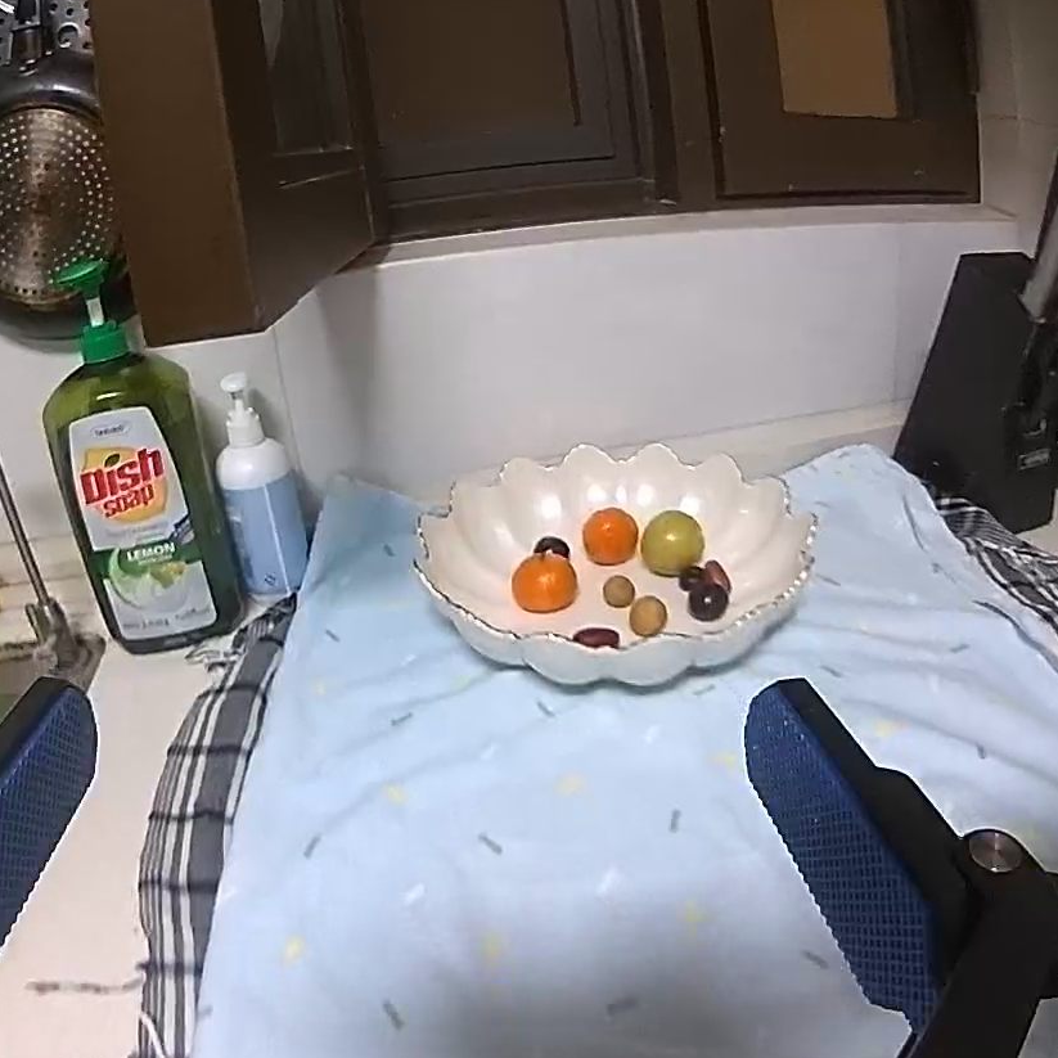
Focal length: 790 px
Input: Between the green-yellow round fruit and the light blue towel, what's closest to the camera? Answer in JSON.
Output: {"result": "light blue towel"}
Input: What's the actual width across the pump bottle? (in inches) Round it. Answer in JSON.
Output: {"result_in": 2}
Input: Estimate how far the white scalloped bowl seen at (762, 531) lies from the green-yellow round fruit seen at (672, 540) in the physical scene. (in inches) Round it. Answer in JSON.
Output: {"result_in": 3}
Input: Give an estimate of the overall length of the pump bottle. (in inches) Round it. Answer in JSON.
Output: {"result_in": 7}
